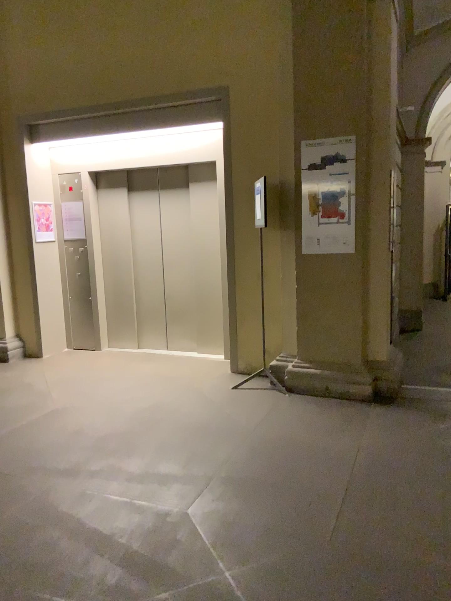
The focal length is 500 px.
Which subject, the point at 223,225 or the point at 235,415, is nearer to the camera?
the point at 235,415

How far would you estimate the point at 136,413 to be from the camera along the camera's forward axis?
3.85 meters

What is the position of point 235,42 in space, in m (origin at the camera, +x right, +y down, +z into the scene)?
(0.09, -2.26, 4.47)

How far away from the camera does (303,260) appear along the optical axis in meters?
4.16

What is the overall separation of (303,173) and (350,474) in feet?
7.66

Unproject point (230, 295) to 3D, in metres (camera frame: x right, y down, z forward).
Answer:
(0.05, 0.02, 4.81)

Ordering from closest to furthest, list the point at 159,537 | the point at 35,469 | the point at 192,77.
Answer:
the point at 159,537 < the point at 35,469 < the point at 192,77

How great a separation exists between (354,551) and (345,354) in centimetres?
213

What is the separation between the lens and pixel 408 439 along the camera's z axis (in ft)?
10.7

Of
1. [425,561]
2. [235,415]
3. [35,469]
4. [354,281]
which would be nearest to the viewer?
[425,561]

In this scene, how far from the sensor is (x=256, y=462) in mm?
3006

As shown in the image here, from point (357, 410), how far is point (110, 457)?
1.84 meters

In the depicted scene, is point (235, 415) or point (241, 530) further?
point (235, 415)

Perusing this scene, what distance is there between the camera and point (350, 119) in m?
3.87

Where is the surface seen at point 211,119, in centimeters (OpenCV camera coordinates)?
(-13, -168, 481)

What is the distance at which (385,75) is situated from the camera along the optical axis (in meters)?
3.88

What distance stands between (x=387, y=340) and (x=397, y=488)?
174 centimetres

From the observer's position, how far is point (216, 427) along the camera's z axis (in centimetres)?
355

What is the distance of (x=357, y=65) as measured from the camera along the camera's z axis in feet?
12.5

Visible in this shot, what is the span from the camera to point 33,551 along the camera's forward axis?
87.4 inches

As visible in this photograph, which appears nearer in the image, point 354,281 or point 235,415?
point 235,415

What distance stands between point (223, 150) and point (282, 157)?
0.59 m

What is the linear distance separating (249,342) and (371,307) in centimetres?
122
